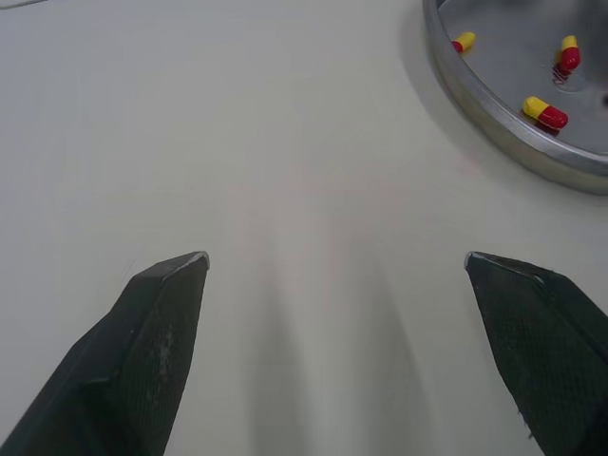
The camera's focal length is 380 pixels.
Q: The spot at pixel (494, 40) or the spot at pixel (354, 188), farther from camera?
A: spot at pixel (494, 40)
Q: Taking 40 mm as the threshold, is the spot at pixel (533, 360) beyond it from the camera? (yes/no)
A: yes
Q: closest to cam between the spot at pixel (391, 312) and the spot at pixel (360, 122)?
A: spot at pixel (391, 312)
